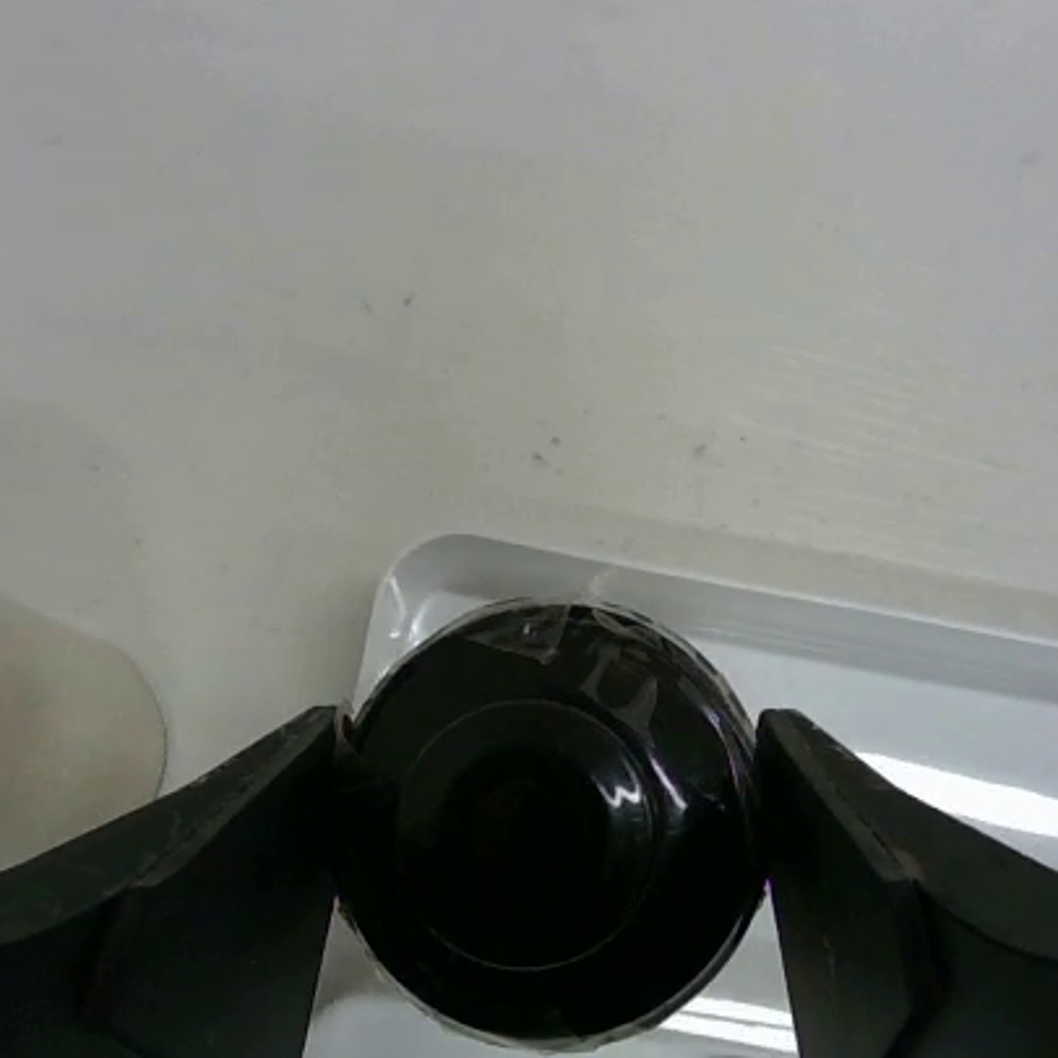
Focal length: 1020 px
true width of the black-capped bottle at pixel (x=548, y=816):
50mm
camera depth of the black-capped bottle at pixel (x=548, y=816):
112mm
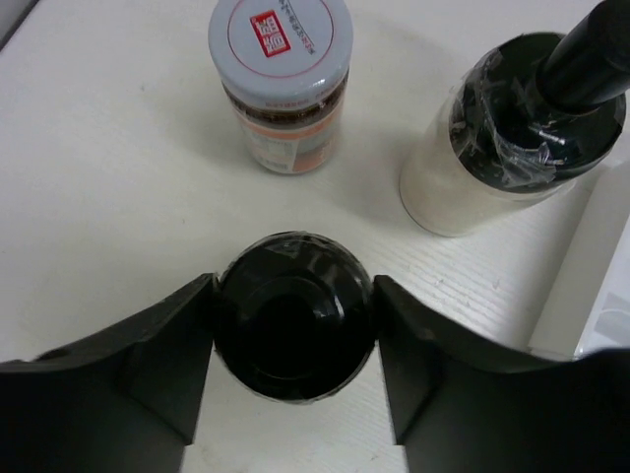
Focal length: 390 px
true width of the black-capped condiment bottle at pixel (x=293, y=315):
50mm
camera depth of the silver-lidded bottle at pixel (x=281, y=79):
156mm
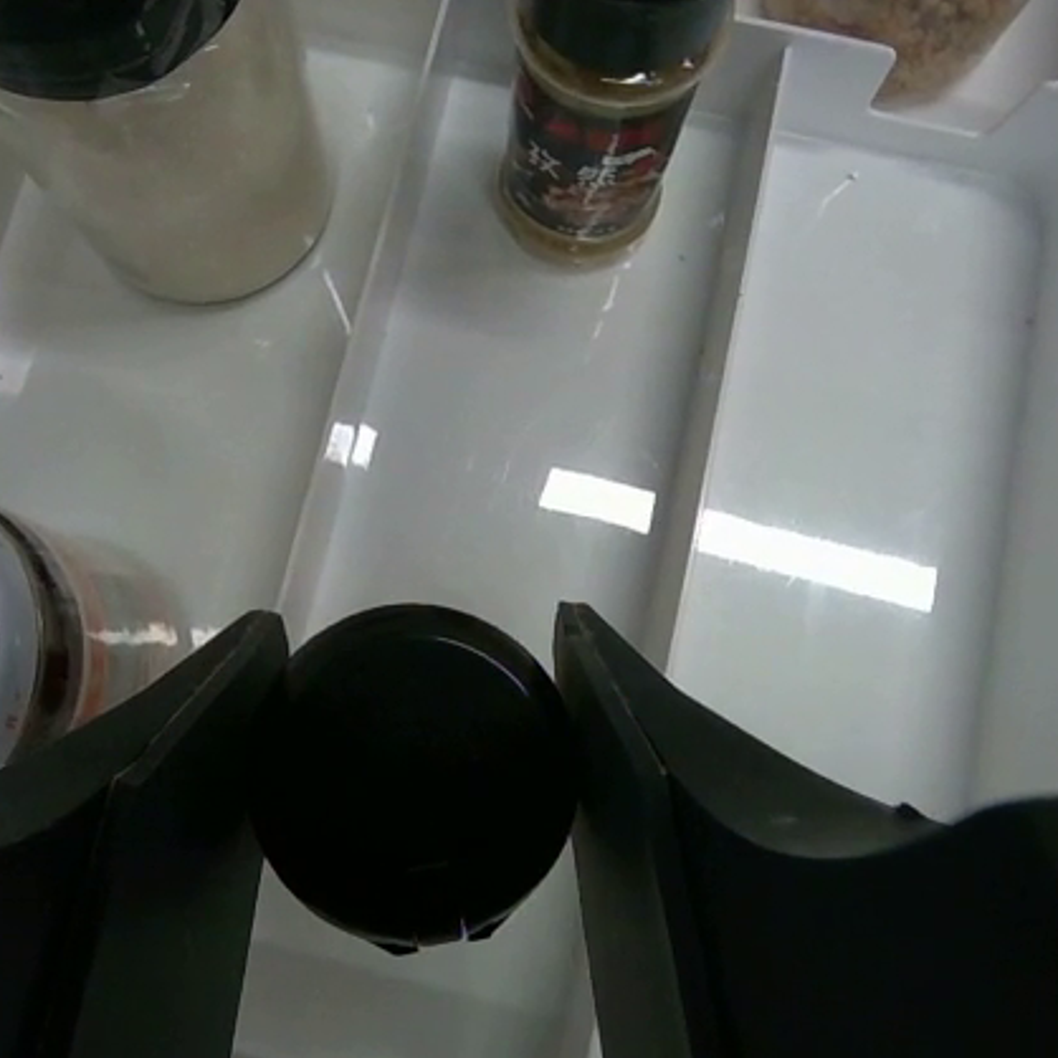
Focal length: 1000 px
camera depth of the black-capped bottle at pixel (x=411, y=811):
122mm
